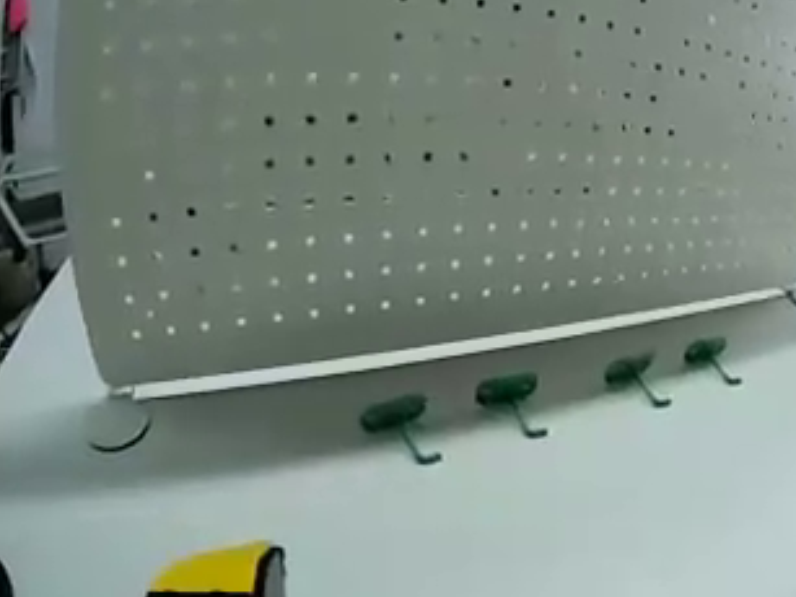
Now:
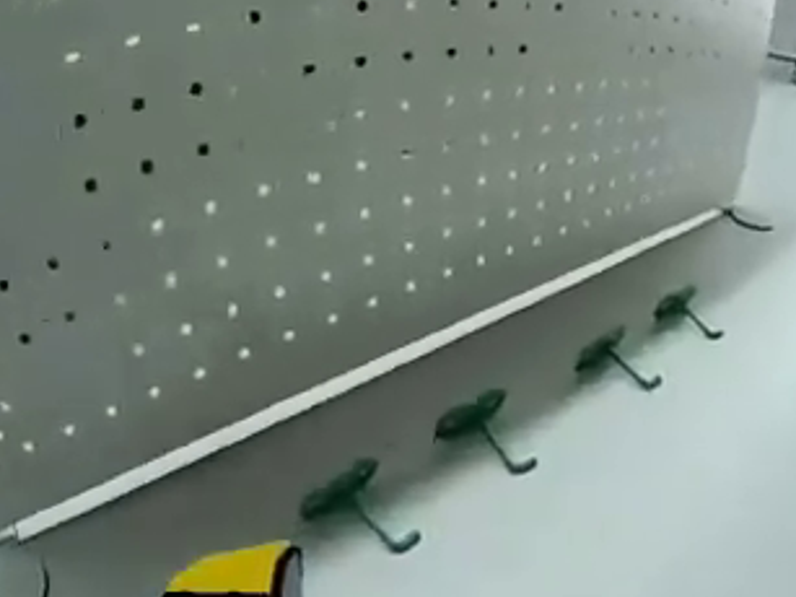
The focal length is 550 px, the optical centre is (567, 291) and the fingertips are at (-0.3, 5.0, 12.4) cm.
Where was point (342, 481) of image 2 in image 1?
[395, 406]
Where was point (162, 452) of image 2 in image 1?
[265, 366]
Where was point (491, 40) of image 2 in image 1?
[571, 116]
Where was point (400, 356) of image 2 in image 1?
[466, 345]
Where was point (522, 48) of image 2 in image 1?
[597, 125]
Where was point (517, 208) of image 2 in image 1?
[581, 251]
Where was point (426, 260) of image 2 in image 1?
[501, 275]
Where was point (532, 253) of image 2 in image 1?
[592, 289]
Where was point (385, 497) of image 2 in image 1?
[425, 429]
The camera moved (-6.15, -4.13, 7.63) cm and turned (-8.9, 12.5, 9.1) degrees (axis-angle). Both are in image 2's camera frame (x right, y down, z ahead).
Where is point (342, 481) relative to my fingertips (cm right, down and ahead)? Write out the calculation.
Same point in image 1: (395, 406)
Lens distortion: too large to triangulate
Estimated depth: about 22.7 cm
Right of the camera: about -10.4 cm
Down from the camera: about 8.7 cm
From the fingertips = (right, down, depth) - fingertips = (-10.4, 8.7, 22.7) - (-0.3, 5.0, 12.4) = (-10.1, 3.7, 10.3) cm
Would closing now pinch that exact spot? no
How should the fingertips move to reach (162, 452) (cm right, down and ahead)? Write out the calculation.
Same point in image 1: (265, 366)
Lens distortion: too large to triangulate
Estimated depth: about 21.4 cm
Right of the camera: about -20.6 cm
Down from the camera: about 8.2 cm
From the fingertips = (right, down, depth) - fingertips = (-20.6, 8.2, 21.4) - (-0.3, 5.0, 12.4) = (-20.3, 3.2, 9.0) cm
Would closing now pinch that exact spot? no
